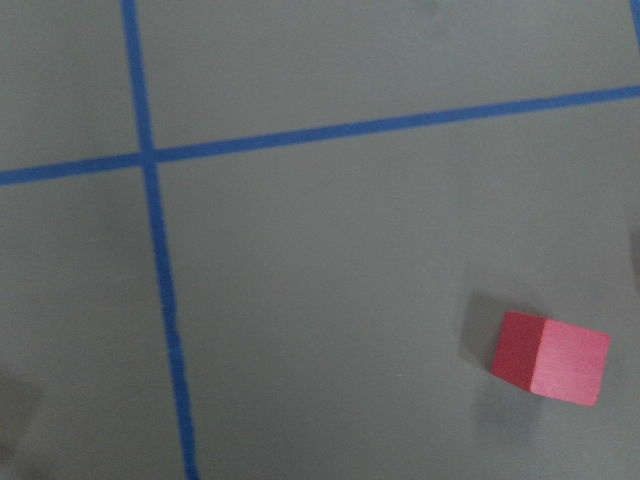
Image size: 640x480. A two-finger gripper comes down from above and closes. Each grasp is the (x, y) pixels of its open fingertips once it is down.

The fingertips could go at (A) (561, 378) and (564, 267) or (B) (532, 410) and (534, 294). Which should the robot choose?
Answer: B

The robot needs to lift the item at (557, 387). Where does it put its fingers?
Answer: [[525, 300], [567, 404]]

